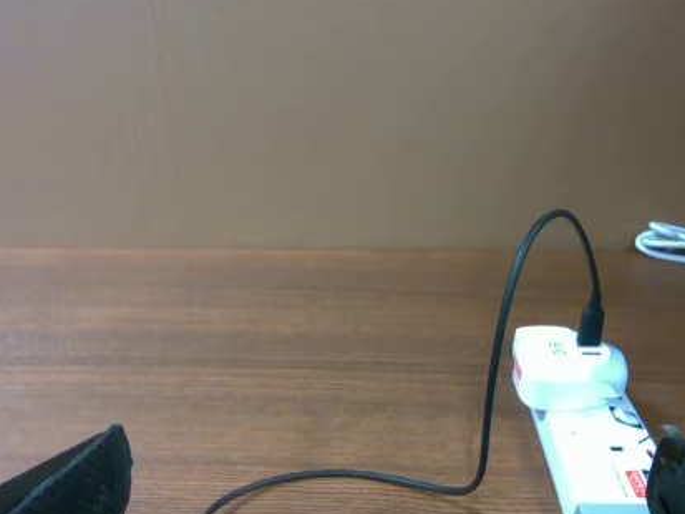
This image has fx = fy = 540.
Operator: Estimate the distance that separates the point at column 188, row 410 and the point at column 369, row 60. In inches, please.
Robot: 14.9 in.
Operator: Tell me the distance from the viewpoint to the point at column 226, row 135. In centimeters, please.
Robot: 60.1 cm.
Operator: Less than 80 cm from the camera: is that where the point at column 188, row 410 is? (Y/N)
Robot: Y.
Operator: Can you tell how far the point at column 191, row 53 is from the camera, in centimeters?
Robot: 56.8 cm.
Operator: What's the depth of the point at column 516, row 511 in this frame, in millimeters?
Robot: 298 mm.
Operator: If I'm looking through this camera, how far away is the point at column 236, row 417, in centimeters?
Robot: 38.4 cm.
